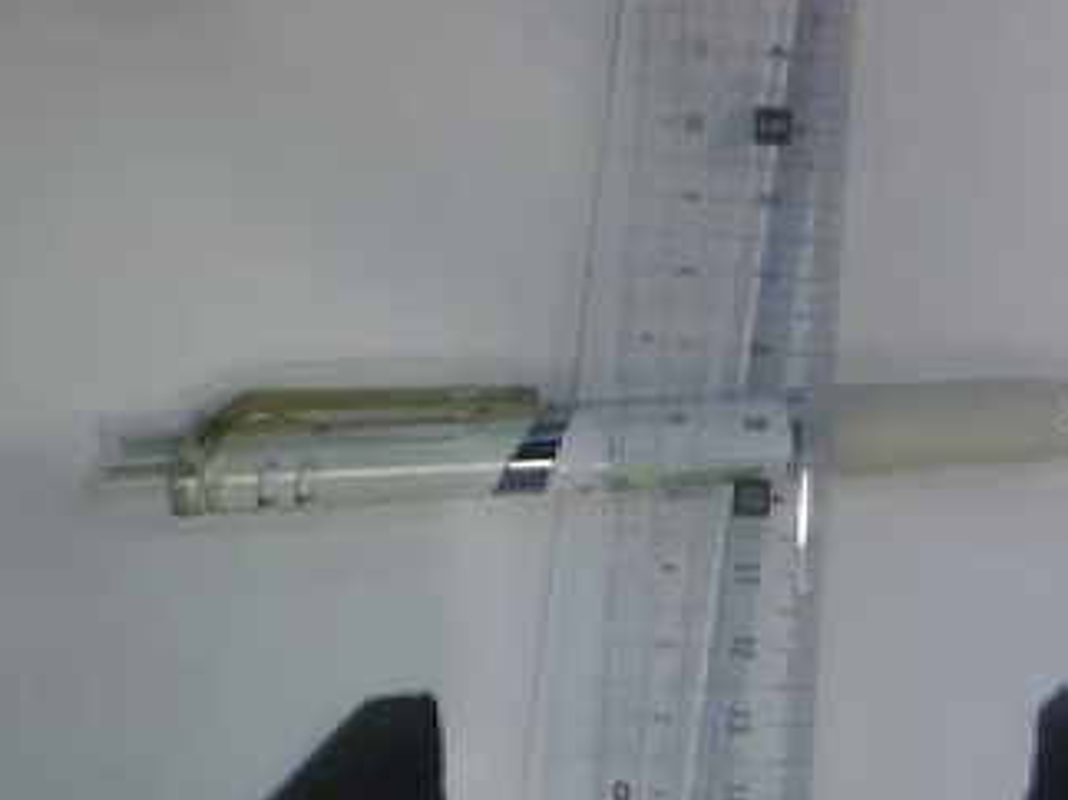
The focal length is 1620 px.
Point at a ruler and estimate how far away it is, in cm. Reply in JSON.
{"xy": [682, 619], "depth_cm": 23.0}
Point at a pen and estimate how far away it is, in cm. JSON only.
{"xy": [299, 444], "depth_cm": 21.8}
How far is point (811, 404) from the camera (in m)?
0.226
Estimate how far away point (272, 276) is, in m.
0.221
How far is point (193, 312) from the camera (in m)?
0.220
